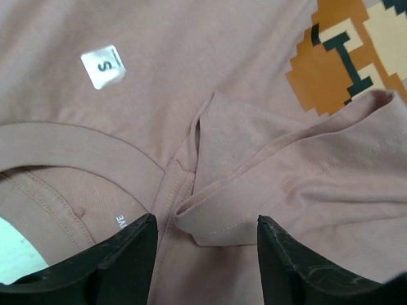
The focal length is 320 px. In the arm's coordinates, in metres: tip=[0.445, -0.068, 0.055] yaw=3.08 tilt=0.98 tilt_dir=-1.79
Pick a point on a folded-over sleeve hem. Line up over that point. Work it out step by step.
Folded-over sleeve hem: pixel (289, 183)
Where the gripper would land: (199, 221)
Offset right in the image ≈ 0.057 m
Offset up in the image ≈ 0.023 m
Image right, in the arm's axes = (cos(yaw), sin(yaw)) = (cos(3.08), sin(3.08)) = (-0.998, 0.062)
Image up, in the arm's axes = (-sin(yaw), cos(yaw)) = (-0.062, -0.998)
Move = offset right · image right + offset up · image up = 0.057 · (-0.998, 0.062) + 0.023 · (-0.062, -0.998) = (-0.058, -0.019) m
Target = tip + move = (0.445, -0.068) + (-0.058, -0.019) = (0.387, -0.087) m
Length of the move = √((-0.058)² + (-0.019)²) = 0.061 m
Lined up already (within 0.02 m)? 0.061 ≥ 0.02, so no
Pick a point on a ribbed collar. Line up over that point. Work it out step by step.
Ribbed collar: pixel (53, 142)
Where the gripper would land: (199, 221)
Offset right in the image ≈ -0.077 m
Offset up in the image ≈ 0.042 m
Image right, in the arm's axes = (cos(yaw), sin(yaw)) = (cos(3.08), sin(3.08)) = (-0.998, 0.062)
Image up, in the arm's axes = (-sin(yaw), cos(yaw)) = (-0.062, -0.998)
Move = offset right · image right + offset up · image up = -0.077 · (-0.998, 0.062) + 0.042 · (-0.062, -0.998) = (0.074, -0.047) m
Target = tip + move = (0.445, -0.068) + (0.074, -0.047) = (0.519, -0.115) m
Length of the move = √(0.074² + (-0.047)²) = 0.088 m
Lined up already (within 0.02 m)? 0.088 ≥ 0.02, so no
